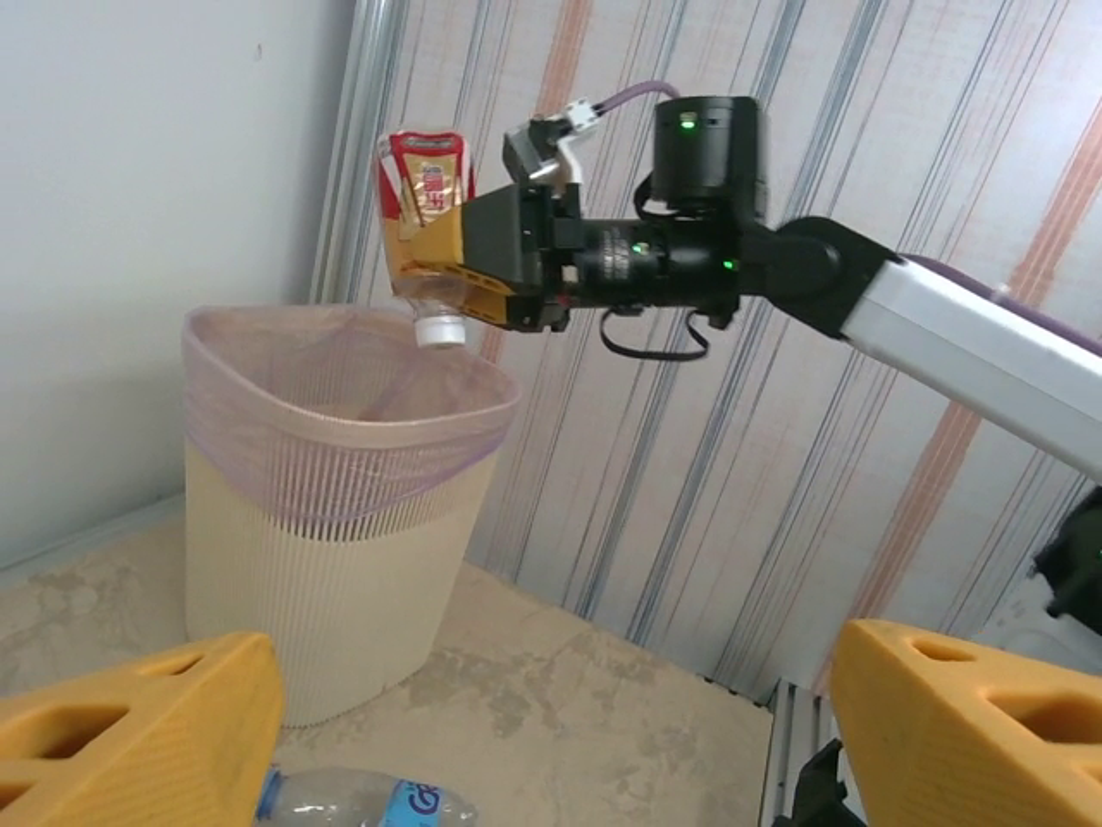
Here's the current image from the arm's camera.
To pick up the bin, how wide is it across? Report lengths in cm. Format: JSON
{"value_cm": 23.6}
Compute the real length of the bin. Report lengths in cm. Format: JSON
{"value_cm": 38.1}
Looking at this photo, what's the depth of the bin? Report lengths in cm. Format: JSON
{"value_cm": 45.5}
